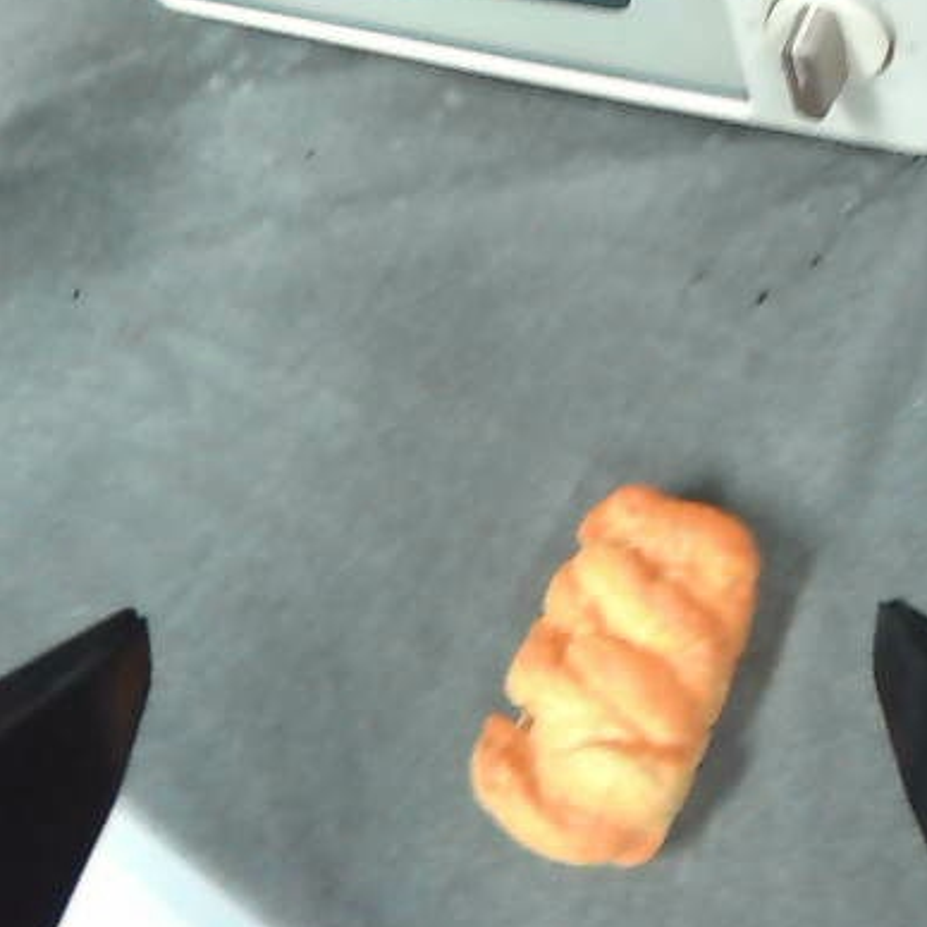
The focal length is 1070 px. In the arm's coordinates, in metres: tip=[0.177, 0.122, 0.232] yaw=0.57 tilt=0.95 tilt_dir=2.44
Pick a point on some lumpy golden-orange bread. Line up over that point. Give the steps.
Lumpy golden-orange bread: pixel (622, 670)
Going straight down, the gripper lands at: (807, 851)
Gap right in the picture ~ -0.038 m
Gap up in the picture ~ 0.042 m
Picture right, in the arm's axes = (cos(yaw), sin(yaw)) = (cos(0.57), sin(0.57)) = (0.842, 0.540)
Picture up, in the arm's axes = (-sin(yaw), cos(yaw)) = (-0.540, 0.842)
Move = gap right * picture right + gap up * picture up = -0.038 * (0.842, 0.540) + 0.042 * (-0.540, 0.842) = (-0.055, 0.015) m
Goal = tip + move = (0.177, 0.122) + (-0.055, 0.015) = (0.122, 0.137) m
Distance to move = sqrt((-0.055)**2 + 0.015**2) = 0.057 m
Lined up before moving (within 0.02 m)? 0.057 >= 0.02, so no
